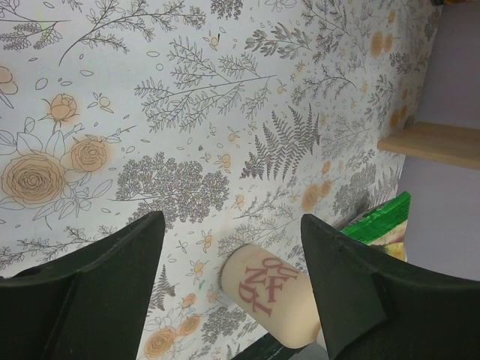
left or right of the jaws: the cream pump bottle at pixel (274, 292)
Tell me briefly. Confirmed: right.
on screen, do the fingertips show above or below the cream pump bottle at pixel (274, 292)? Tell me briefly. In the photo, the fingertips are above the cream pump bottle at pixel (274, 292).
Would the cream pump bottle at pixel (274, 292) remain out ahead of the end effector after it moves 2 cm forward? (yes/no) yes
